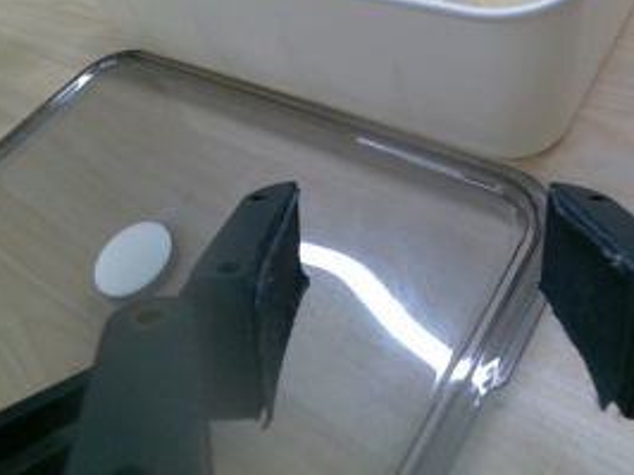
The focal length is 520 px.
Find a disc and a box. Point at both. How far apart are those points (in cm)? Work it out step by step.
Disc: pixel (134, 258), depth ≈ 21.4 cm
Box: pixel (351, 58), depth ≈ 20.2 cm
Offset in the image plane ≈ 12.1 cm
Depth offset = 21.4 - 20.2 = 1.2 cm
Straight-line distance = sqrt(offset in the image plane^2 + depth offset^2) = sqrt(12.1^2 + 1.2^2) = 12.2 cm
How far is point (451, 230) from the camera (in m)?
0.20
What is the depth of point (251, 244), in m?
0.08
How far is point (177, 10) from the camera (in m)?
0.25
